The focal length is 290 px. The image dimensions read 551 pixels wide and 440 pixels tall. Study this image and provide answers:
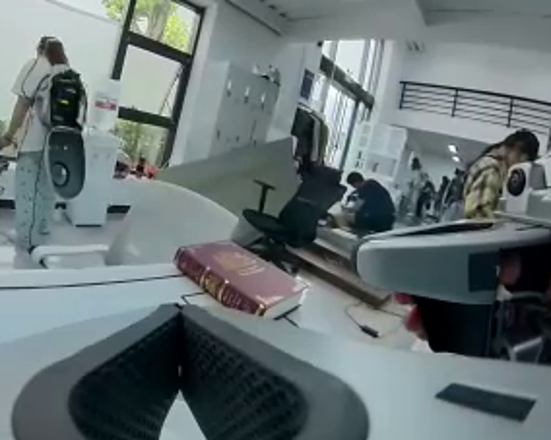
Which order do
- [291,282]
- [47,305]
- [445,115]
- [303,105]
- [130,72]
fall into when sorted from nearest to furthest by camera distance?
1. [47,305]
2. [291,282]
3. [130,72]
4. [303,105]
5. [445,115]

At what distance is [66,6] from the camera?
1801 mm

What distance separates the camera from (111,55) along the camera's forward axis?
2339mm

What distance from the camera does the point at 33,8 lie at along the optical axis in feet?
5.178

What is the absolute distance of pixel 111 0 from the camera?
2108mm

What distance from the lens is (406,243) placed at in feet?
0.509

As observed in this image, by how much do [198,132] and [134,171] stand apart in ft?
2.806

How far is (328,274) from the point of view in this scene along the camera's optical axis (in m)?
2.864

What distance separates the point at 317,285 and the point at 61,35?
11.150 ft

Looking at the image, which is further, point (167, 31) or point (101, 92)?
point (167, 31)

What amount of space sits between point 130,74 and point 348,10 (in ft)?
8.926

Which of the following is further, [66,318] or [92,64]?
[92,64]

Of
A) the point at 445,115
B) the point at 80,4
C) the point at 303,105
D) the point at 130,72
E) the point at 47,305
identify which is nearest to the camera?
the point at 47,305

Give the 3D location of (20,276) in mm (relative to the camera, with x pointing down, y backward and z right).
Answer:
(109, -349, -385)

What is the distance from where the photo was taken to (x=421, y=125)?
23.892ft

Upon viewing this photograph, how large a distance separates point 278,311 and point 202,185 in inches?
92.53

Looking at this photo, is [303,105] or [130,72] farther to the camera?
[303,105]

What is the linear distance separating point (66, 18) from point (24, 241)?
2155 millimetres

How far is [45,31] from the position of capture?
175.6 cm

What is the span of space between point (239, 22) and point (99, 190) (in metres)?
2.654

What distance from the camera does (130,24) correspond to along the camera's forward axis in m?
2.353

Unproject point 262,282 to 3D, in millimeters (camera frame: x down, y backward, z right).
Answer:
(117, -568, -21)

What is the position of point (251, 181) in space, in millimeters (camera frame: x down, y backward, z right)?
(-417, -3205, -253)
